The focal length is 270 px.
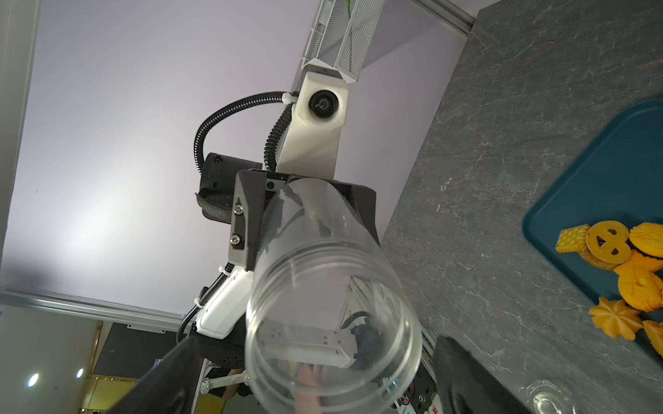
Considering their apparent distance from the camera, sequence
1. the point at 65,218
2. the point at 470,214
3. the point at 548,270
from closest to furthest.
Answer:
the point at 548,270 < the point at 470,214 < the point at 65,218

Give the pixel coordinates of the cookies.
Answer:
(639,274)

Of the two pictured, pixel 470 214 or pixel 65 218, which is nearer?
pixel 470 214

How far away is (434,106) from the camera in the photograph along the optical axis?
0.789 m

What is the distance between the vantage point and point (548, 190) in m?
0.439

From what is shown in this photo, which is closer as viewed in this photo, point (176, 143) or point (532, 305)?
point (532, 305)

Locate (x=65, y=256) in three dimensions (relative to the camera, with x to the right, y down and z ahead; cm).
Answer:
(-65.9, 11.5, 63.3)

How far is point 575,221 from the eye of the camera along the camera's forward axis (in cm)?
40.6

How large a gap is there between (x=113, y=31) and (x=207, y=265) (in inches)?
21.68

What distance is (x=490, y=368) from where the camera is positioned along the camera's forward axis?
18.01 inches

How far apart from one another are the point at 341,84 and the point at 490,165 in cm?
49.5

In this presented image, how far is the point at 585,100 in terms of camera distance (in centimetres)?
43.3

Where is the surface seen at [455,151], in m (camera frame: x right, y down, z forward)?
(0.290, -0.123, 0.652)

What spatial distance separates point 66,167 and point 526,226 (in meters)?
0.941

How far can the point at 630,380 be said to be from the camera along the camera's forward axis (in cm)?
32.2

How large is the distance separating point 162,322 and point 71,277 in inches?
9.62

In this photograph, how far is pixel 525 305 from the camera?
43.5 cm

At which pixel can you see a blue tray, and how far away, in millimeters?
[618,154], 381 millimeters

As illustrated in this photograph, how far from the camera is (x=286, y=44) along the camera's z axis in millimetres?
641
